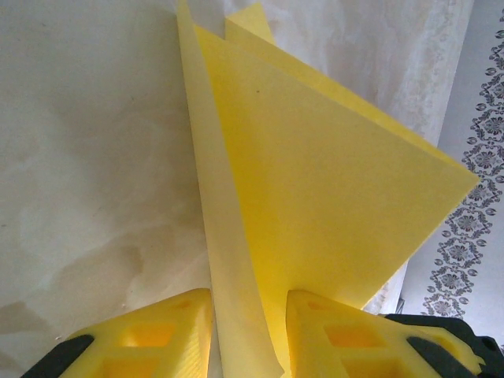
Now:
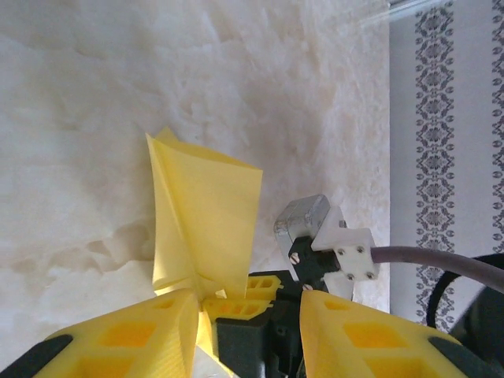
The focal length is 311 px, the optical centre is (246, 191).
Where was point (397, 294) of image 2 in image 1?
[411, 266]
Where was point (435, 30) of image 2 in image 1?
out of view
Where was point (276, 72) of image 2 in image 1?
out of view
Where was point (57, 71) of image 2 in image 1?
out of view
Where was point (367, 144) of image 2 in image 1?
[435, 94]
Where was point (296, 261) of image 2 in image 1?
moved
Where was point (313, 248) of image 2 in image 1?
moved
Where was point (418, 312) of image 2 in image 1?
[430, 288]
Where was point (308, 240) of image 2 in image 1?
moved
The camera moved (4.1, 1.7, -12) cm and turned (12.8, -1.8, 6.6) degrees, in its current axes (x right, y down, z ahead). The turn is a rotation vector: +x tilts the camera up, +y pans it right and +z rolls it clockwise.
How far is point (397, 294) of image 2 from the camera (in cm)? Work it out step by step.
In image 1: (411, 266)
Lens distortion: small
Without the rotation = (411, 266) rotated by (-12.8, 1.8, -6.6) degrees = (450, 324)
Parallax in x = 450 - 397 = 53 px
Pixels from centre = 450 - 246 = 204 px
Depth = (focal length · move right - pixels from centre · move ahead) / parallax = (311 · 4.1 - 204 · (-12)) / 53 = (1275.1 - (-2448)) / 53 = 3723.1 / 53 = 70.2 cm
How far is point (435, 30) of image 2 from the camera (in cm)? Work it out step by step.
In image 1: out of view, so can't triangulate
Estimated depth ≈ 65.5 cm
